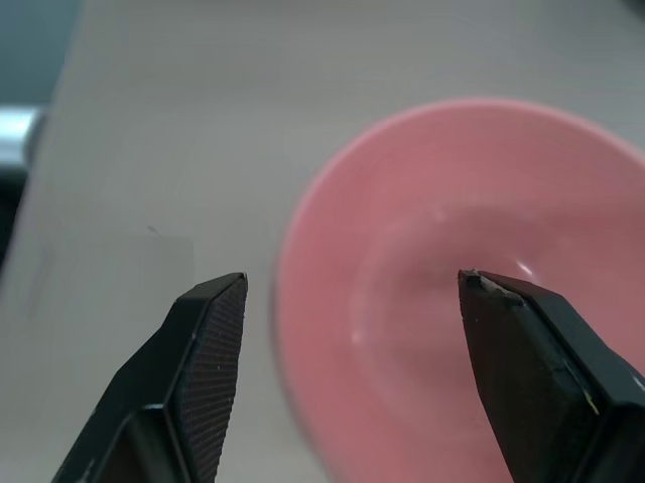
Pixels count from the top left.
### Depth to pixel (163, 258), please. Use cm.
16.8 cm

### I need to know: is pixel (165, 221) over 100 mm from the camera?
yes

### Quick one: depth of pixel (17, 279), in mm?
164 mm

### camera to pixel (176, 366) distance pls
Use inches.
2.4 in

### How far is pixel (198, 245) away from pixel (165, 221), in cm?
1.9 cm

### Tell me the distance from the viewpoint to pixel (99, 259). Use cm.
16.8 cm

